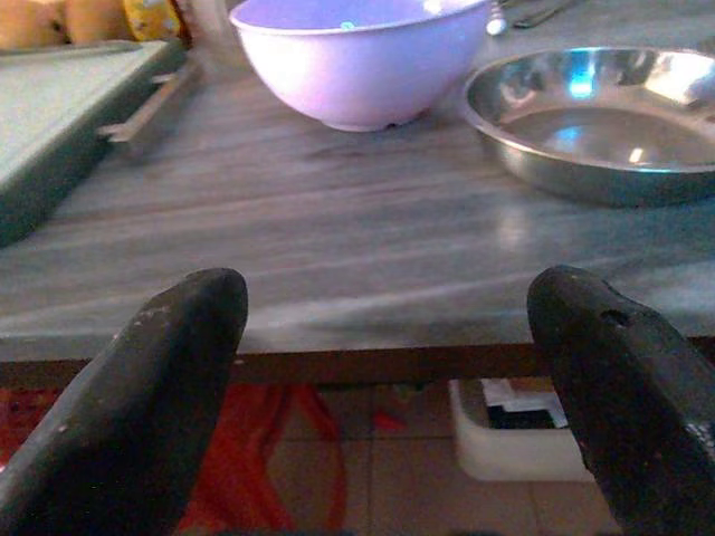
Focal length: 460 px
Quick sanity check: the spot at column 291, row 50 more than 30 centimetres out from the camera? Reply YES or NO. NO
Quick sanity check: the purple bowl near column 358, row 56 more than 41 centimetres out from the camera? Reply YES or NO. NO
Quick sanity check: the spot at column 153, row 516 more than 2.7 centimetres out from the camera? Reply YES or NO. YES
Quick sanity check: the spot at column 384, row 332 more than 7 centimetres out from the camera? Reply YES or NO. YES
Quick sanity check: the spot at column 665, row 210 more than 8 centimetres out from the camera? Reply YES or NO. YES
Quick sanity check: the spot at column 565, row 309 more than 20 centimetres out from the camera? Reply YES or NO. NO
